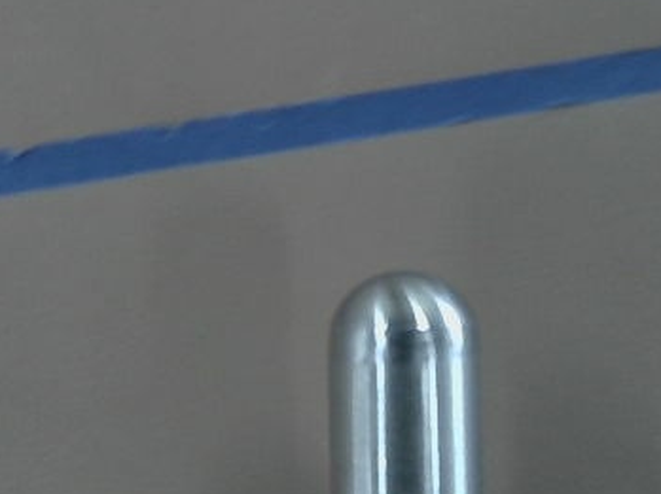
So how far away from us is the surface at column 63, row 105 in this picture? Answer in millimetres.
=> 213 millimetres
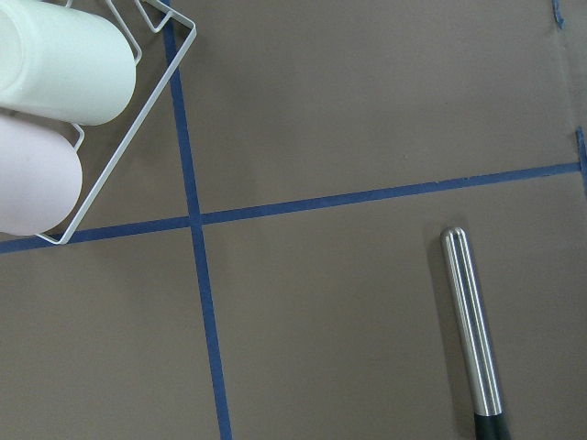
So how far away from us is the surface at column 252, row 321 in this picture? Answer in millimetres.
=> 387 millimetres
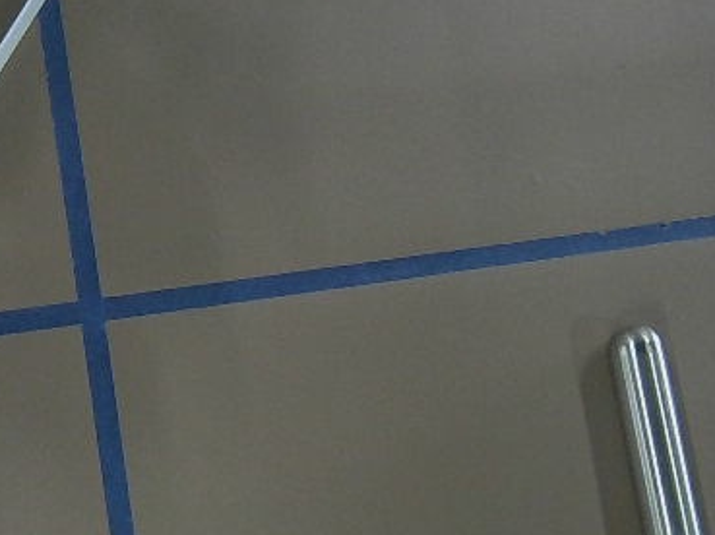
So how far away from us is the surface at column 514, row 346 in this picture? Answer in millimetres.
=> 416 millimetres
